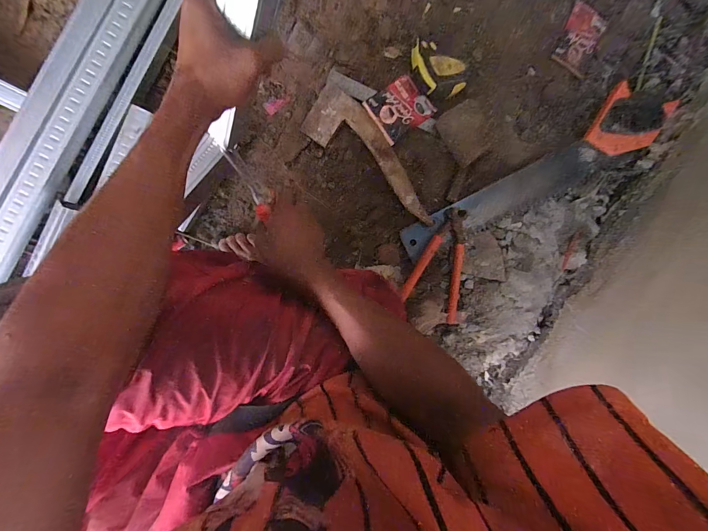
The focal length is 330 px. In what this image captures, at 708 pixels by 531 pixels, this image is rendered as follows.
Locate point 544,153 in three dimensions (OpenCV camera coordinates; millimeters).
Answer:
(353, -208, 613)

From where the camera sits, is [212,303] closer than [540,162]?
Yes

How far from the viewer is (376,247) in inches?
24.97

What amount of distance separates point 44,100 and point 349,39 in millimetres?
478

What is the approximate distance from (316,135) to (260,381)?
1.363ft

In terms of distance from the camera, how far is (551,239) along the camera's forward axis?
0.638m

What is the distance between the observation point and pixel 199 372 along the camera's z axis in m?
0.299

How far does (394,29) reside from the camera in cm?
59.0

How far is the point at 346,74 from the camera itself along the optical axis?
576mm

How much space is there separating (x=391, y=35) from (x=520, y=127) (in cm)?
29.0

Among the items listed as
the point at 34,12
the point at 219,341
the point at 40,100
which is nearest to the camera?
the point at 219,341

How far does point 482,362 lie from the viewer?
2.209 ft

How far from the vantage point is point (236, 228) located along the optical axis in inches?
24.28

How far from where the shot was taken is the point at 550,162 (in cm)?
61.5

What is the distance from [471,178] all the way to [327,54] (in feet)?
1.117

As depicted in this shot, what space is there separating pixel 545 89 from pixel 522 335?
47.1 cm

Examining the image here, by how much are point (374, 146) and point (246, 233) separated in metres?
0.280

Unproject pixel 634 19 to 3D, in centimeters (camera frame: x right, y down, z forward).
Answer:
(50.9, -44.5, 59.8)

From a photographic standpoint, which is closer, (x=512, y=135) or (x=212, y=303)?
(x=212, y=303)

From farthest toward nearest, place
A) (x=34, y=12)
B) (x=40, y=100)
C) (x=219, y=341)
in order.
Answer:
(x=34, y=12), (x=40, y=100), (x=219, y=341)

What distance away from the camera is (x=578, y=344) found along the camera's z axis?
1.845ft

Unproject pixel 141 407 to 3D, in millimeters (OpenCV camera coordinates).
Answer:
(-180, 121, 280)

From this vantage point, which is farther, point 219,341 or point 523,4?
point 523,4
